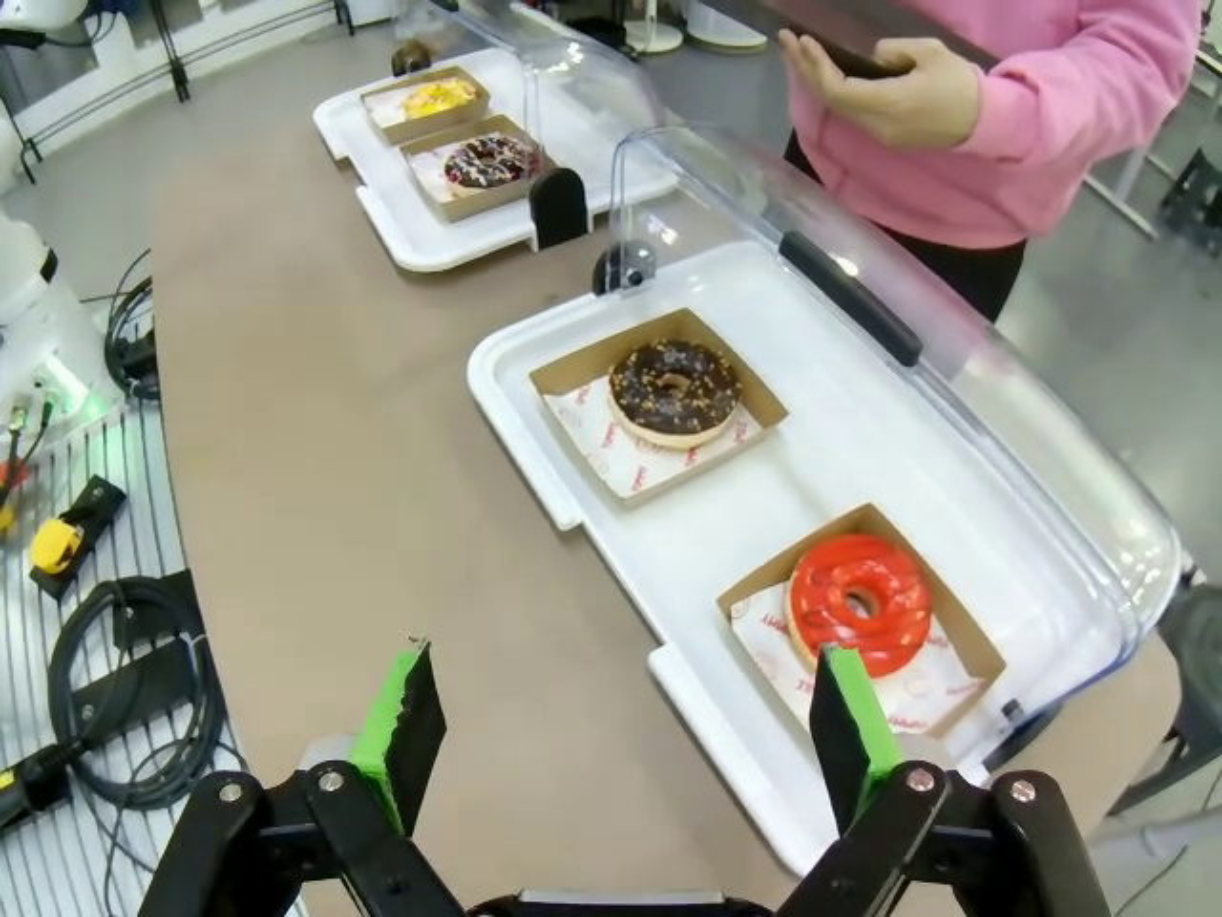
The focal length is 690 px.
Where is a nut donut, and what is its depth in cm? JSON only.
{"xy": [676, 392], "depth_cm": 49.1}
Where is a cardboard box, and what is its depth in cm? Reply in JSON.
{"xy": [655, 469], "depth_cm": 48.3}
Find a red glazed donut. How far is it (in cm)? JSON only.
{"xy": [863, 568], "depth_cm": 40.2}
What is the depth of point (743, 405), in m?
0.511
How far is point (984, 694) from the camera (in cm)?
36.5
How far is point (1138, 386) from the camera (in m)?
1.754
